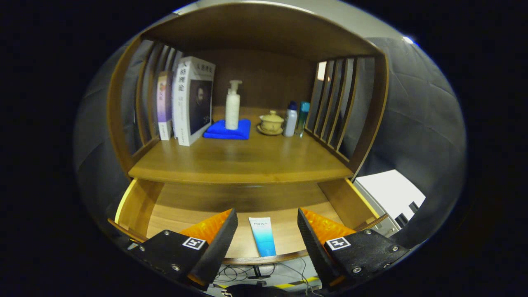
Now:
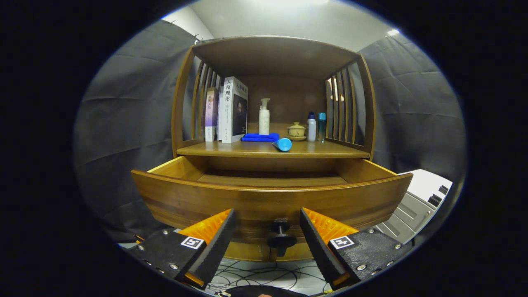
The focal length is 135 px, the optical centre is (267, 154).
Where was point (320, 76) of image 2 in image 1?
[313, 58]
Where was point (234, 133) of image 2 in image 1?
[193, 131]
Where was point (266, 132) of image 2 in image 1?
[235, 123]
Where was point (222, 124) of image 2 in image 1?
[177, 122]
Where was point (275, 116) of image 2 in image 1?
[247, 99]
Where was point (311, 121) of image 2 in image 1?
[291, 113]
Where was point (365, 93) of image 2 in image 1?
[374, 101]
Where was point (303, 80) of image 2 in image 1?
[289, 58]
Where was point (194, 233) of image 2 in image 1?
on the gripper
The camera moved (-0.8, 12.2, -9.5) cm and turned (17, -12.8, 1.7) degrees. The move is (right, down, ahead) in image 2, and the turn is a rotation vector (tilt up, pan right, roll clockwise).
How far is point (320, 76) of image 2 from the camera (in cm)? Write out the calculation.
Match in image 1: (313, 58)
Lens distortion: too large to triangulate
Depth: about 51.9 cm
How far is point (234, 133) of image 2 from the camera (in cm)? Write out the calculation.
Match in image 1: (193, 131)
Lens distortion: too large to triangulate
Depth: about 46.0 cm
